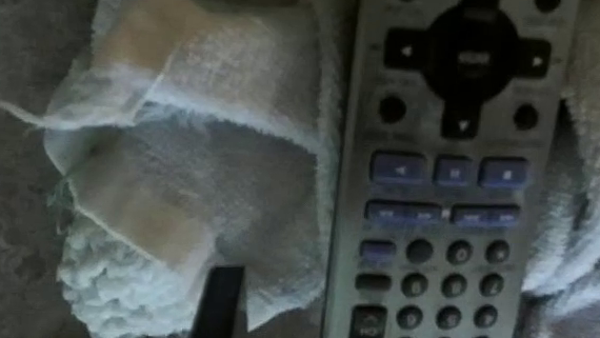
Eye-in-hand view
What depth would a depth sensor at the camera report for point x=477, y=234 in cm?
around 18.5 cm
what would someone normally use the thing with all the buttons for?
controlling a tv or media player
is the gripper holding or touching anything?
it doesn't seem to be gripping anything, but the dark finger at the bottom is over or against the pale cloth.
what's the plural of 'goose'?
geese
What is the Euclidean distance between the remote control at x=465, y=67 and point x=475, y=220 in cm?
around 3.7 cm
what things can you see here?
a remote control, pale fluffy cloth, a dark gripper finger and a grey surface
